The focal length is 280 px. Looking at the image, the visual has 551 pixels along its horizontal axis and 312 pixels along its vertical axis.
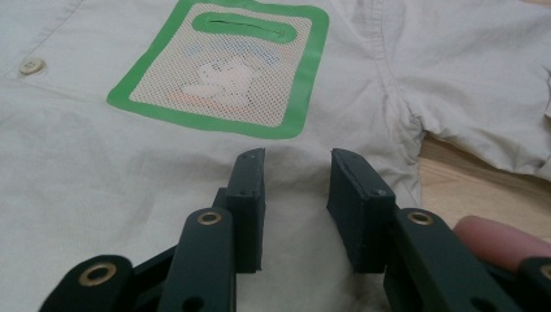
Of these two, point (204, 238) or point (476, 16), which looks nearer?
point (204, 238)

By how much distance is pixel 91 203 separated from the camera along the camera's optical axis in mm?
88

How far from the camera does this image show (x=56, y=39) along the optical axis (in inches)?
6.20

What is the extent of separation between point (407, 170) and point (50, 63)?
0.183 m

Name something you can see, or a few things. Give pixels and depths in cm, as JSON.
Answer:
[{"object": "pocket", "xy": [228, 72], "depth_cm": 14.4}]

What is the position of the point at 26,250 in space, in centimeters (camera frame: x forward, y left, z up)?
(8.1, 7.2, -2.7)

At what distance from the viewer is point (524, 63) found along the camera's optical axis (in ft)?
0.488

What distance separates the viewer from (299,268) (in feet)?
0.262

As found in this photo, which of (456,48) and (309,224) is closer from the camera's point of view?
(309,224)

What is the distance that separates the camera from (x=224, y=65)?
0.147 metres

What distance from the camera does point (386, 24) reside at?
0.169 metres

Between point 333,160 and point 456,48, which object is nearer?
point 333,160

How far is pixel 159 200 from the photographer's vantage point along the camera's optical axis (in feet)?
0.293

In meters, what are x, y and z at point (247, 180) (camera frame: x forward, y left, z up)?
(0.077, 0.007, -0.007)

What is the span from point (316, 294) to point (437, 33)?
0.519ft

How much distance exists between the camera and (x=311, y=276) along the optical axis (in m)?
0.079

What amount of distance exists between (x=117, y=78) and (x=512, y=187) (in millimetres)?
186

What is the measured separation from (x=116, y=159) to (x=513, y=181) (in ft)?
0.507
